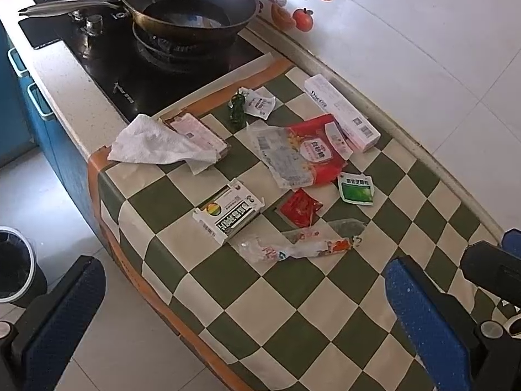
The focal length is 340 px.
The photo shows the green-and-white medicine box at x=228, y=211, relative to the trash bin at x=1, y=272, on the right.
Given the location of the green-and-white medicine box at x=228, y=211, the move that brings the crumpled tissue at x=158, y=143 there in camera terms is 12 centimetres right, 11 centimetres down and 4 centimetres back.
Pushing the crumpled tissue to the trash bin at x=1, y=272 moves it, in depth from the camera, farther
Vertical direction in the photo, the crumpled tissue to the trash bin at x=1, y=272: down.
